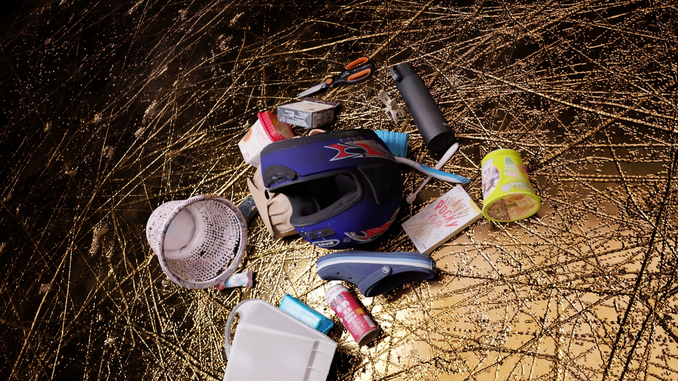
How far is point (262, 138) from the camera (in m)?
1.234
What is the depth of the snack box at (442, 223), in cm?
105.1
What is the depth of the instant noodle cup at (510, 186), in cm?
98.9
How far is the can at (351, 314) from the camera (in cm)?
103.4
